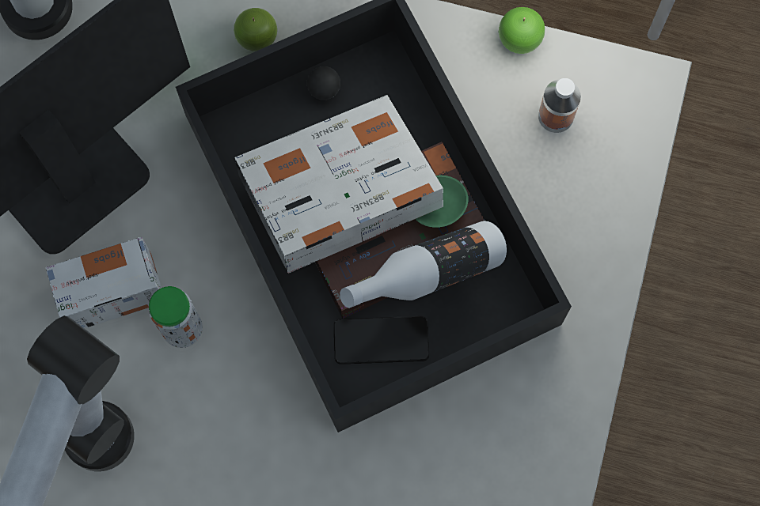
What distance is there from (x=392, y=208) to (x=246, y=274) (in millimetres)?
282

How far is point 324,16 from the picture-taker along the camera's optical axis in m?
2.364

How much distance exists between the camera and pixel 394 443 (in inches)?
84.70

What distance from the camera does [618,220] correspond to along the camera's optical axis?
2257 millimetres

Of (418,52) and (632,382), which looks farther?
(632,382)

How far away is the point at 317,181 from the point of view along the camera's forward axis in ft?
7.058

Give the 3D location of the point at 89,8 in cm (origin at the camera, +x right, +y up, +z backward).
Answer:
(-50.3, 42.5, -236.9)

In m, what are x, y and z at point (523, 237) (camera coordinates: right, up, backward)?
(0.224, 0.024, -2.127)

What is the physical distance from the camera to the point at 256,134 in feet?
7.541

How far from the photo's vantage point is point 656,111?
2312mm

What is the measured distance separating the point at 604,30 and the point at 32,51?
4.674 feet

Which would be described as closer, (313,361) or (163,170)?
(313,361)

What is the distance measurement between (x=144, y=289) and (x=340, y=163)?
365mm

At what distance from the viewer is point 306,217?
2.118m

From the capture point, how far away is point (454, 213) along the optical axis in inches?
86.08

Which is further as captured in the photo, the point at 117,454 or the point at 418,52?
the point at 418,52

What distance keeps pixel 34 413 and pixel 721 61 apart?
1.985 m
